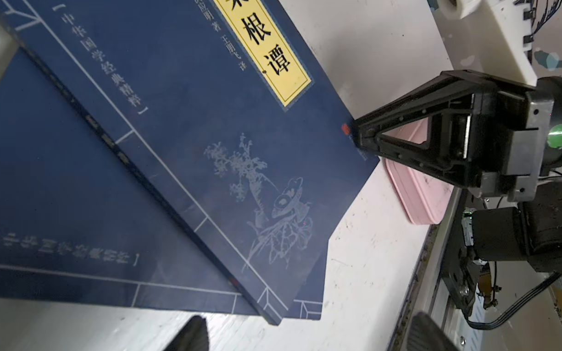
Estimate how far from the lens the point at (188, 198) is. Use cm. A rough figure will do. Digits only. 15
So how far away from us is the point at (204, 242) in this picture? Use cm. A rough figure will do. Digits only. 16
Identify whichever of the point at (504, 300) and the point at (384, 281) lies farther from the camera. point at (504, 300)
